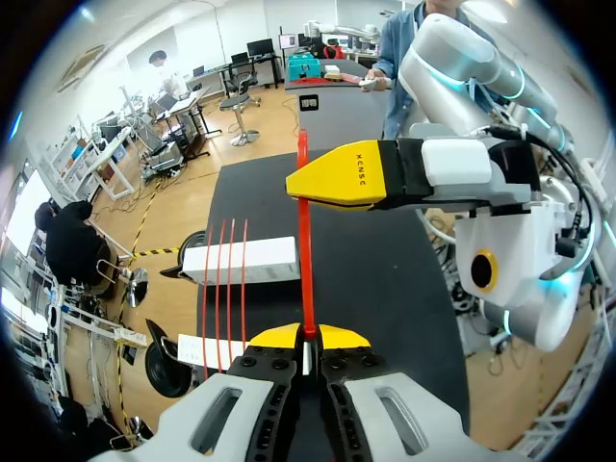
- quick check: point (x=213, y=138) or point (x=348, y=64) closer to cam?
= point (x=348, y=64)
- What's the distance to point (x=355, y=267) from the camera position in m?
= 0.52
- Please verify whether the lens is less than 1 m from point (x=196, y=141).
= no
- Can you tell how far point (x=269, y=70) is from the camera in m?
= 3.14
